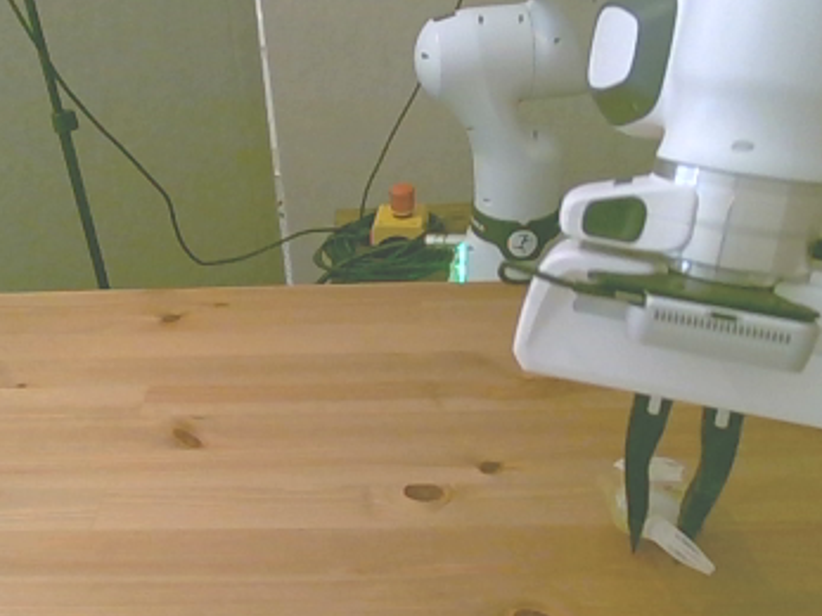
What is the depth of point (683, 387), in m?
0.496
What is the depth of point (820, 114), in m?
0.432
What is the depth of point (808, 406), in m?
0.479
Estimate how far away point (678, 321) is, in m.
0.488
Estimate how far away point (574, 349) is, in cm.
50.8
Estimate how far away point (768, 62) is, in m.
0.422
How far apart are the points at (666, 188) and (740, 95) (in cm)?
5.3
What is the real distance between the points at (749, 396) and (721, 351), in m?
0.028
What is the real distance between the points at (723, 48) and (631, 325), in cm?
14.5
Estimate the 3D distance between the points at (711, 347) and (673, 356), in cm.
2.0
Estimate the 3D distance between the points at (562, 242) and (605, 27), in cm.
13.4
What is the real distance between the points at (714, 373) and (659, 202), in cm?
9.8
